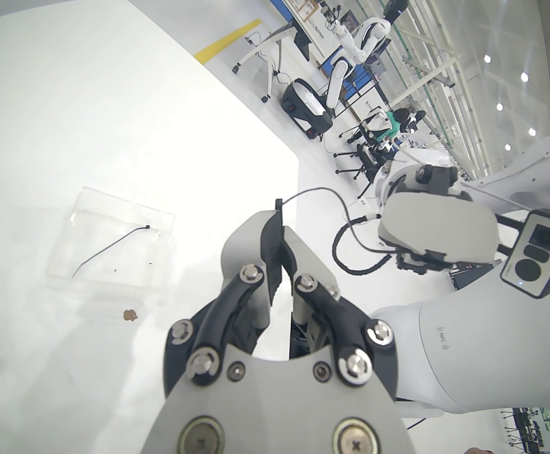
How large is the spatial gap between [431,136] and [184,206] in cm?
652.9

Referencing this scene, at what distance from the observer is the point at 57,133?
0.751ft

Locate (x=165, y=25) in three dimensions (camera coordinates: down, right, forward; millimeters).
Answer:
(-1758, -1009, 1656)

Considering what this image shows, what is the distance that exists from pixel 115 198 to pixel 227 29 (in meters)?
3.373

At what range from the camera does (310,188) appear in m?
2.328

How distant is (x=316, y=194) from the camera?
243.4 centimetres

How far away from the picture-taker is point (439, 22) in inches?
149.81

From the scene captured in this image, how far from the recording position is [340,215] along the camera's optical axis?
2.673 meters

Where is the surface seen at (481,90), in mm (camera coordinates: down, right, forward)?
(-3177, 4653, 4269)

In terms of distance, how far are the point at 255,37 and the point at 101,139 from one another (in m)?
3.919

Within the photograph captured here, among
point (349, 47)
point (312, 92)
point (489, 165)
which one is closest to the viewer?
point (349, 47)

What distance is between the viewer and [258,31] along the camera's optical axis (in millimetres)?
3227

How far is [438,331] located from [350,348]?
0.442 m

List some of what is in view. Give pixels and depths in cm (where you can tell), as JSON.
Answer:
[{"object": "clear plastic sleeve", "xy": [142, 266]}, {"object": "small brown scrap", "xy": [130, 314], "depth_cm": 21.5}, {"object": "black zip tie", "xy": [319, 189]}]

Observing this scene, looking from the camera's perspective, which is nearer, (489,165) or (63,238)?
(63,238)

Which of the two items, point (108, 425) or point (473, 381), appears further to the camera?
point (473, 381)

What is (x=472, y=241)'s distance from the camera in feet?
0.323

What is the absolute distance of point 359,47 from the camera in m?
2.025
